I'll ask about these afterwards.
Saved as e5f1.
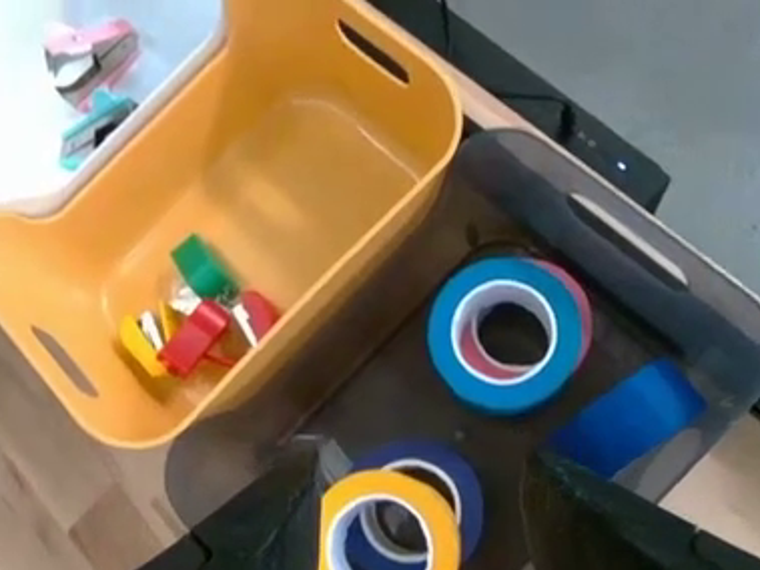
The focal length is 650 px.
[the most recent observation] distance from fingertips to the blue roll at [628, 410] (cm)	15.1
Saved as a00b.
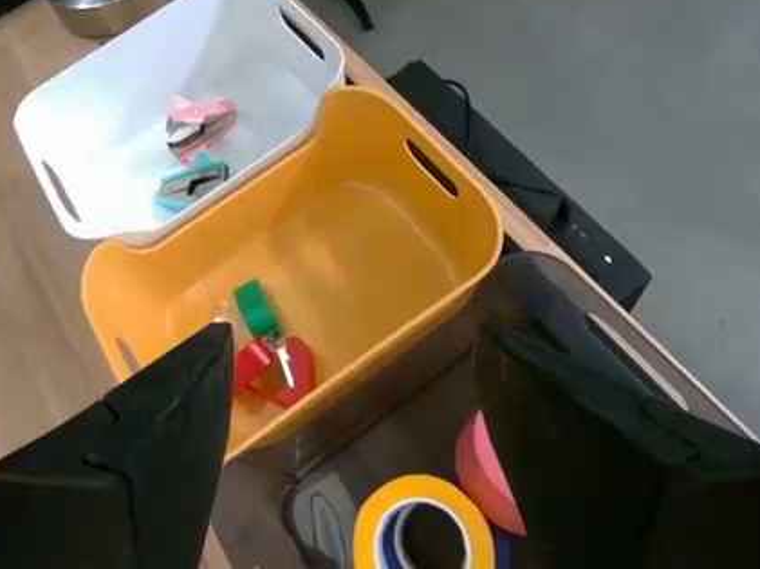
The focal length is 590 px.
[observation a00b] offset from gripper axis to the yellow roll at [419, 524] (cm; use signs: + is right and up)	4.3, -16.6
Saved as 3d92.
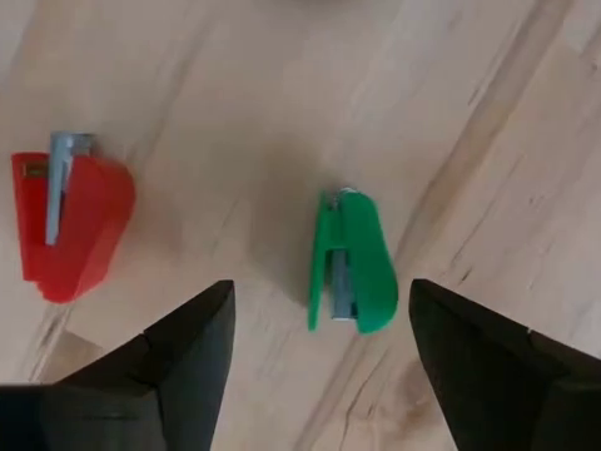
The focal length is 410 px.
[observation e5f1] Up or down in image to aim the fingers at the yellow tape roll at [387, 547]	down
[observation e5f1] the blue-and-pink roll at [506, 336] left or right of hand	right
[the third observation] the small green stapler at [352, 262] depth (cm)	10.9
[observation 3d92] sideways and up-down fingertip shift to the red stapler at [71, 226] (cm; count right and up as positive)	-6.9, 1.7
